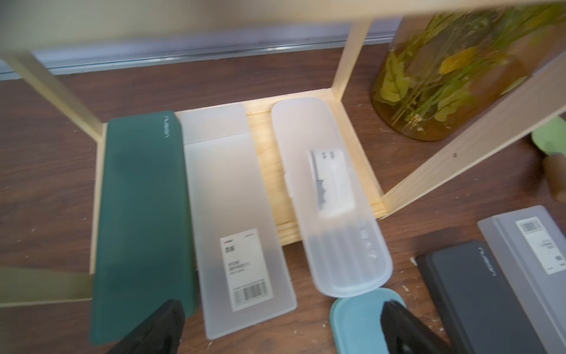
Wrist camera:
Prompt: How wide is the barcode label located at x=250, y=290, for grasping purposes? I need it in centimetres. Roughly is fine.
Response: 3 cm

